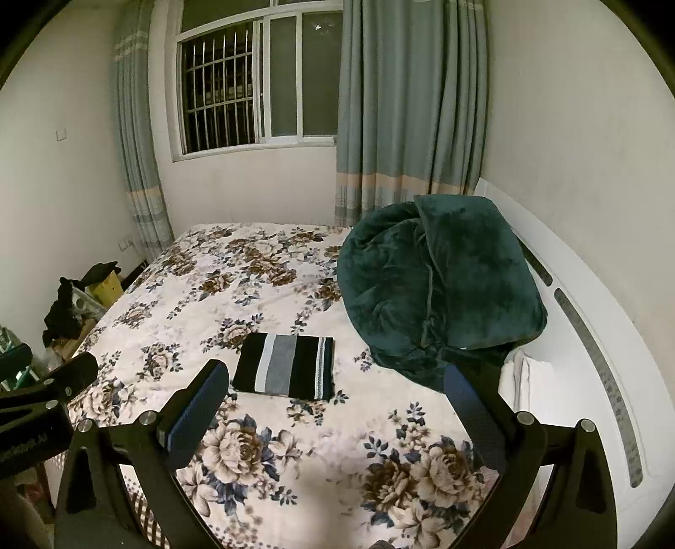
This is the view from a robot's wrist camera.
Between the bulky dark green plush blanket at pixel column 435, row 287 and the white pillow at pixel column 535, row 379, the greater distance from the camera belongs to the bulky dark green plush blanket.
The white pillow at pixel column 535, row 379 lies at a distance from the spot at column 518, row 150 of about 103.0 centimetres.
The spot at column 531, row 137 lies at a distance from the spot at column 280, row 177 of about 154.0 centimetres.
Between the spot at column 151, row 143 and the spot at column 518, row 150, the greater distance from the camera belongs to the spot at column 151, row 143.
